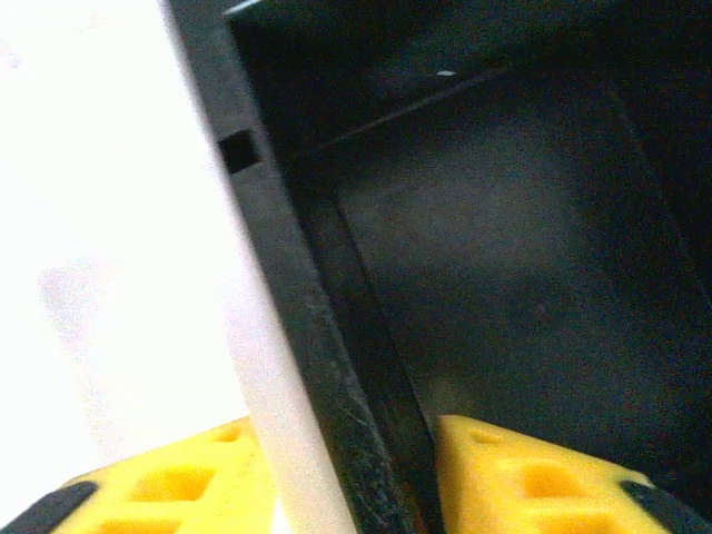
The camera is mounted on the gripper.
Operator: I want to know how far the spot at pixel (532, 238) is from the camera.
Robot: 14.6 centimeters
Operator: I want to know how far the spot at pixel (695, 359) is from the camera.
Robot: 13.9 centimeters
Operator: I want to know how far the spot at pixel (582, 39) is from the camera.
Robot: 14.0 centimeters
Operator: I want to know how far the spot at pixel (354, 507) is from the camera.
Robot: 7.4 centimeters
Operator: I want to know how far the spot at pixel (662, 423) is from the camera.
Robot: 14.2 centimeters
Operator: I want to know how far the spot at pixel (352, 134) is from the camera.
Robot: 15.0 centimeters
